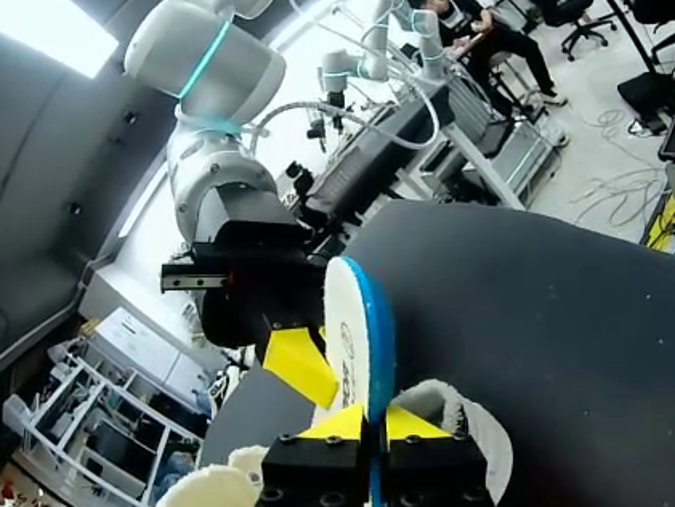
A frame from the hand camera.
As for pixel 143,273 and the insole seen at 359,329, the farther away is pixel 143,273.
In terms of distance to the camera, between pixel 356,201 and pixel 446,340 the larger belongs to pixel 356,201.
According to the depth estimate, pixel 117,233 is 419 centimetres from the camera.
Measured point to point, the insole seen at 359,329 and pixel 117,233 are 521 centimetres apart.
